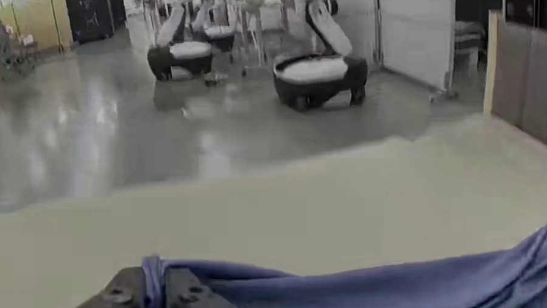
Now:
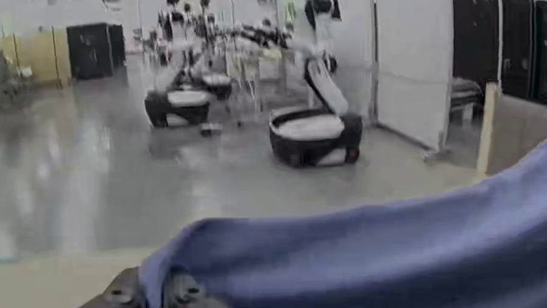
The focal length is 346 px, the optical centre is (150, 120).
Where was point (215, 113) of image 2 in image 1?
[219, 63]
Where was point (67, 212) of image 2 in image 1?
[76, 169]
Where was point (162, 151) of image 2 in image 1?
[168, 104]
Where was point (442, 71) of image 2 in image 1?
[445, 12]
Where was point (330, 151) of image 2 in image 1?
[335, 93]
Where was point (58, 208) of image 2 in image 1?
[67, 166]
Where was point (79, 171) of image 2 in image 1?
[86, 129]
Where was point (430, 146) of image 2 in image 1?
[437, 87]
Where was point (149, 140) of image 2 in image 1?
[154, 95]
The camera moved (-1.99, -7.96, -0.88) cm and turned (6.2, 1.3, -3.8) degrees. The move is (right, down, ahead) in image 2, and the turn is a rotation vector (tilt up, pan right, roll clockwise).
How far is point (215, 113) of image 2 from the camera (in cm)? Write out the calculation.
Match in image 1: (219, 63)
Lens distortion: small
Without the rotation = (219, 63) rotated by (-6.2, -1.3, 3.8) degrees = (212, 105)
Disparity in y = 105 - 113 = -8 px, too small to triangulate
Depth by eye ≈ 413.9 cm
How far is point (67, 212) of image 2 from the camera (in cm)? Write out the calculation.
Match in image 1: (76, 169)
Lens distortion: small
Without the rotation = (76, 169) rotated by (-6.2, -1.3, 3.8) degrees = (62, 203)
Disparity in y = 203 - 212 = -9 px, too small to triangulate
Depth by eye ≈ 218.0 cm
